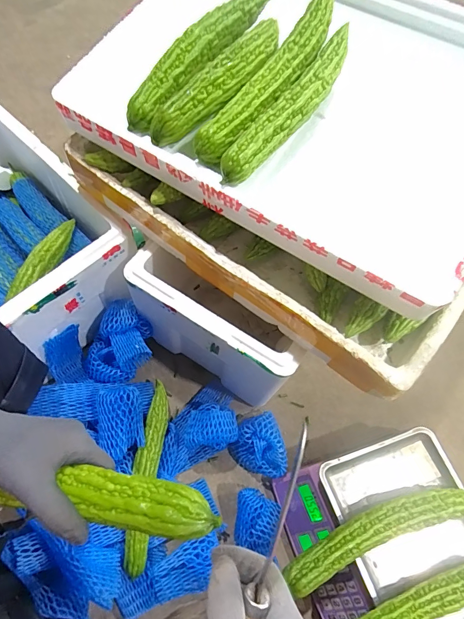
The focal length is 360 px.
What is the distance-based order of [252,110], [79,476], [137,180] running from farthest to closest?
[137,180] > [252,110] > [79,476]

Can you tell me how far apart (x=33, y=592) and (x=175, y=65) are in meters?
0.761

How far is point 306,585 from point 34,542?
0.391m

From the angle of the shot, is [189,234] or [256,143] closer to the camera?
[256,143]

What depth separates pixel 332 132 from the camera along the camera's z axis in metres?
0.521

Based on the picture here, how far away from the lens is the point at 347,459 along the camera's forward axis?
56.3 cm

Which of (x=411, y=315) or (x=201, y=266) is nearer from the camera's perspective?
(x=411, y=315)

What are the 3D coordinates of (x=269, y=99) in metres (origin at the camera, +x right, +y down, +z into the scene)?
(0.045, -0.261, 0.475)

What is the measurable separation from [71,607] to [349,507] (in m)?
0.442

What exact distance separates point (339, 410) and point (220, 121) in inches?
21.38

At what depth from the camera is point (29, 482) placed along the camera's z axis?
9.40 inches

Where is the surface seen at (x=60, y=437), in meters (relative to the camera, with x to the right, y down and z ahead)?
(-0.138, 0.103, 0.269)

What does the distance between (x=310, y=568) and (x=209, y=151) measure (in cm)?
54.7

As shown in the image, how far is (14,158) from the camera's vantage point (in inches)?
27.77

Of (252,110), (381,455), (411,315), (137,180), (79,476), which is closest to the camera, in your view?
(79,476)

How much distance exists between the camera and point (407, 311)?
16.23 inches

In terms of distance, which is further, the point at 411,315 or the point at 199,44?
the point at 199,44

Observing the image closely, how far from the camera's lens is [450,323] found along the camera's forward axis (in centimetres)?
47.0

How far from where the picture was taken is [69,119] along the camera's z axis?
0.492 meters

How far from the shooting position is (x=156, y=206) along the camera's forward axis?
501 millimetres

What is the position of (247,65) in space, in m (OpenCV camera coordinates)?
(0.018, -0.311, 0.490)

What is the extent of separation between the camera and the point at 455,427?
2.301 ft

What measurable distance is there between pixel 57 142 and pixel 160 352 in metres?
0.664
